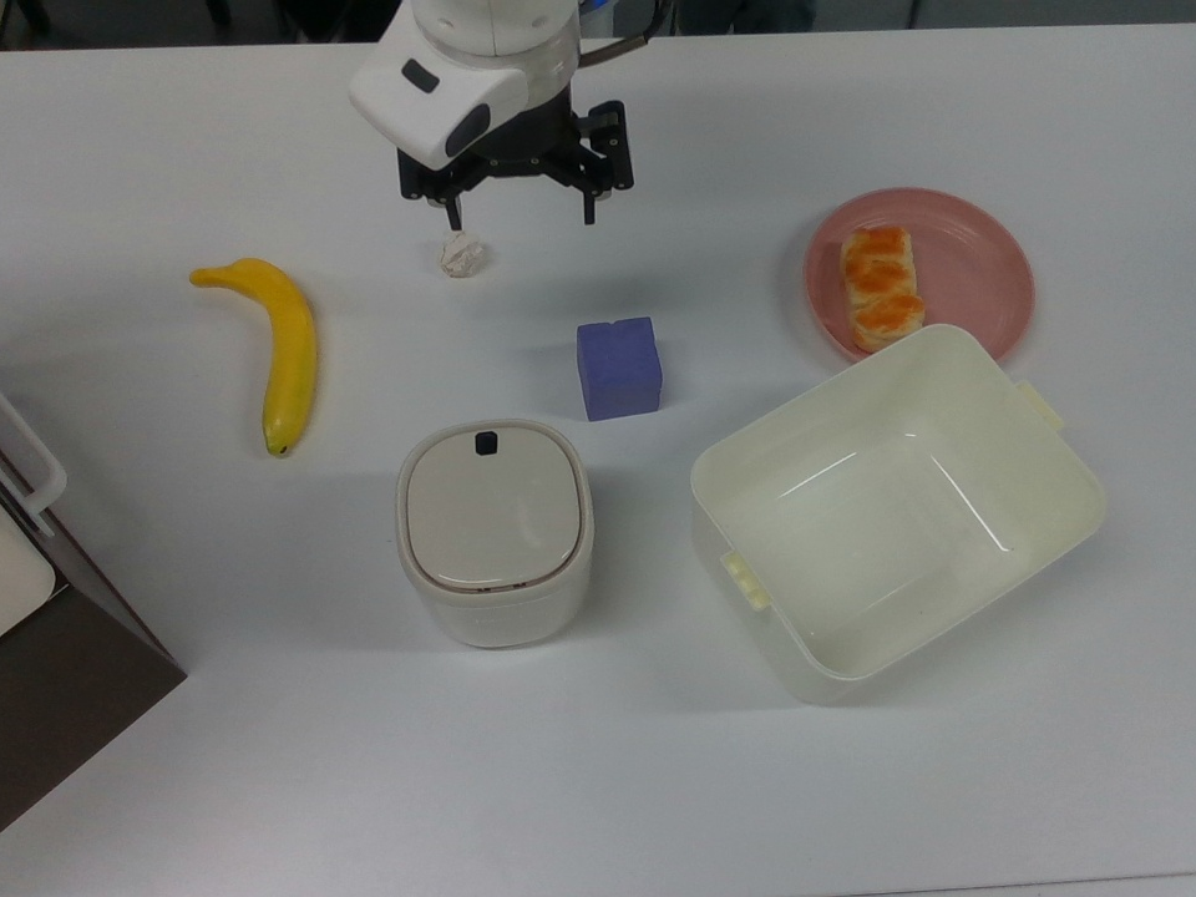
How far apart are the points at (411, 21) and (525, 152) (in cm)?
10.3
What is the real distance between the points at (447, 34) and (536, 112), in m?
0.080
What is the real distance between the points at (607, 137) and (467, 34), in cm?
15.0
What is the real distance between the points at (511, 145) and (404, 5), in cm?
9.7
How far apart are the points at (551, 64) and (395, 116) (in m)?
0.086
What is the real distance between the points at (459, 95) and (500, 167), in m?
0.123
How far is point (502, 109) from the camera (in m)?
0.590
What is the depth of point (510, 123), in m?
0.624
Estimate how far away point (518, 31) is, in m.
0.551
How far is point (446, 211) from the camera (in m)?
0.757
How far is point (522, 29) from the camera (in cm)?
55.0
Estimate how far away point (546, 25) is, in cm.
55.5
